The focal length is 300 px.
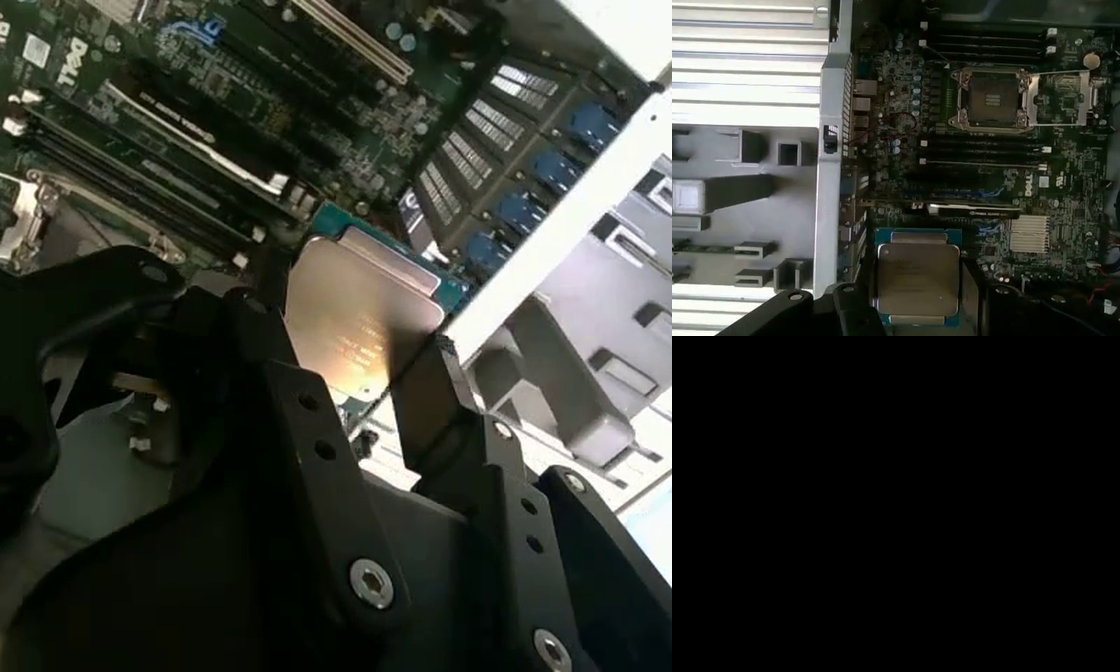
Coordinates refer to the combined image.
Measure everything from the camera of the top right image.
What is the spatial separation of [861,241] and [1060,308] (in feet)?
0.754

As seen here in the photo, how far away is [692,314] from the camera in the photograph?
1.291 feet

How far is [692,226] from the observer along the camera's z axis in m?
0.373

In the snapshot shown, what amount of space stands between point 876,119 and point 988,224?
185 mm

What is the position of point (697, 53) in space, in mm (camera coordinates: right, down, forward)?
(-258, -148, 388)

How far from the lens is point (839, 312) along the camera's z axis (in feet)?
0.315

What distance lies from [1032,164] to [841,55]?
25.7cm

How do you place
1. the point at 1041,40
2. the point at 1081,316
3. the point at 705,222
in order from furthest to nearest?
the point at 705,222 → the point at 1041,40 → the point at 1081,316

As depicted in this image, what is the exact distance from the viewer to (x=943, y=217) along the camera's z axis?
1.186 feet

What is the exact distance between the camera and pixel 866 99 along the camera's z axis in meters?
0.333

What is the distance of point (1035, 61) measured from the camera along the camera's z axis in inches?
14.08

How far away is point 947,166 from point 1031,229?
12.7 cm

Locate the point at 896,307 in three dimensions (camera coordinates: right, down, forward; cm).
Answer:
(0.0, 7.4, 15.5)

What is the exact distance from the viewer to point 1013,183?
36.2cm

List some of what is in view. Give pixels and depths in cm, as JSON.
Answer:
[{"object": "cpu", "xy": [918, 283], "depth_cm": 15.4}, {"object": "green motherboard", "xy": [902, 121], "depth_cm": 36.0}]

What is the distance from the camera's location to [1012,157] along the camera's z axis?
1.180 ft

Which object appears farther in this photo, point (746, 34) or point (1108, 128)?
point (746, 34)

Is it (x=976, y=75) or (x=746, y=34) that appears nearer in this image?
(x=976, y=75)
